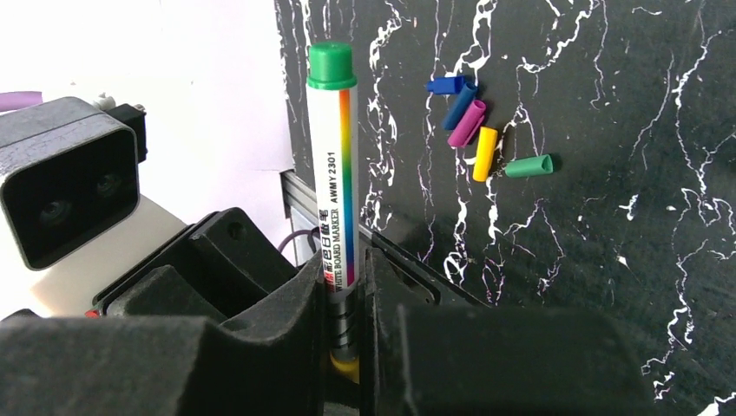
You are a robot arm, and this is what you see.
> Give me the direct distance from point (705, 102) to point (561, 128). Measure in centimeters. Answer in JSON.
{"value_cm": 7.2}
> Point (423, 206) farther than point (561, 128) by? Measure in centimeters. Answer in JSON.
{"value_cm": 13.9}
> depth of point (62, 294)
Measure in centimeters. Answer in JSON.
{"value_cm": 12.2}
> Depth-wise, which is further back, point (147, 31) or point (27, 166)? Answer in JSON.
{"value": "point (147, 31)"}
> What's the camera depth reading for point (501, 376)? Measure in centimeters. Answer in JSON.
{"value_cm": 3.1}
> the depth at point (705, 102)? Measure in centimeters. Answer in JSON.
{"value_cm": 17.5}
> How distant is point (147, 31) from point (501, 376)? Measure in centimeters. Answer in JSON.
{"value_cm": 60.4}
